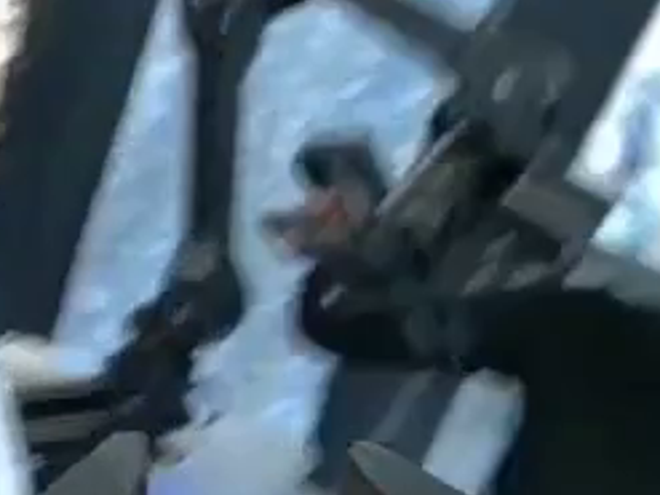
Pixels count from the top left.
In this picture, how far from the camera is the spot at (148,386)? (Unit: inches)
30.7
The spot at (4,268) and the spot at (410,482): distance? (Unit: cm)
52.1
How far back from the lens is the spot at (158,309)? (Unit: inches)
30.4
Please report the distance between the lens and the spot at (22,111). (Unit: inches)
20.7
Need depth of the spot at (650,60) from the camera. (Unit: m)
2.288
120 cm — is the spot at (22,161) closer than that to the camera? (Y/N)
Y
